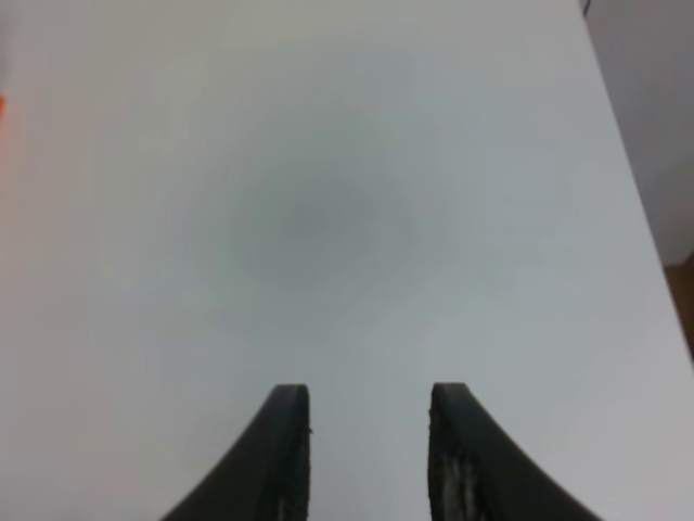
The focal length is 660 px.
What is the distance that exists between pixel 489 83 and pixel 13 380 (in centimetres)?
45.3

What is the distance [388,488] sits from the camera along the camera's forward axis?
0.41m

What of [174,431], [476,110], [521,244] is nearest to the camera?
[174,431]

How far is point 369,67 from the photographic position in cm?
60.6

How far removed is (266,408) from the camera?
10.3 cm

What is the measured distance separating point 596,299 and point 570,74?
237 millimetres

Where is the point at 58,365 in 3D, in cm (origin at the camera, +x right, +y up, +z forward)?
(-19.4, -6.9, 44.4)

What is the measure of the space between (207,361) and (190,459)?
0.07 meters

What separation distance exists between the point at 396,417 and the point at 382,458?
29 millimetres

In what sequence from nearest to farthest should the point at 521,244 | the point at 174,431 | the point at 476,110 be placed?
the point at 174,431, the point at 521,244, the point at 476,110

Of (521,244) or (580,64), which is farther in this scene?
(580,64)

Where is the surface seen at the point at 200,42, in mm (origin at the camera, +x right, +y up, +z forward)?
(-137, 201, 613)

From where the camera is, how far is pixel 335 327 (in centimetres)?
46.6

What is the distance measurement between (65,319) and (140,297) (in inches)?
2.01

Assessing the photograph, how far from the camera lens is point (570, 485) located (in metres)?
0.41

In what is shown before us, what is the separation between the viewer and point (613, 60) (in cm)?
82.1

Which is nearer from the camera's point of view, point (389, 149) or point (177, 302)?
point (177, 302)

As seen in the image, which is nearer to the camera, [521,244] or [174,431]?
[174,431]

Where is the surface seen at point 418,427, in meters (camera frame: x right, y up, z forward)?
(0.045, -0.108, 0.431)

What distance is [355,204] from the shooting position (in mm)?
524

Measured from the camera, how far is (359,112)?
576 millimetres

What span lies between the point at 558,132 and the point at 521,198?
0.273 feet

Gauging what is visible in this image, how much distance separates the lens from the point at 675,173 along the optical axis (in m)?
1.05
